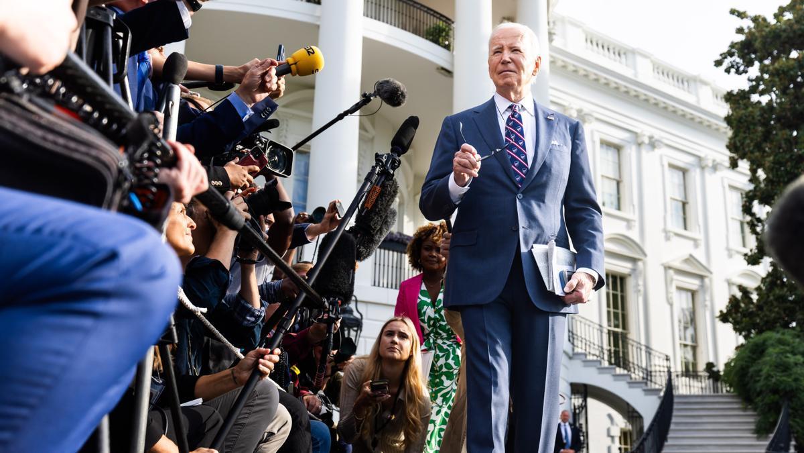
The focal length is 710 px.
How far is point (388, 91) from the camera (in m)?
3.641
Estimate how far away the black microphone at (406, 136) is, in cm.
327.0
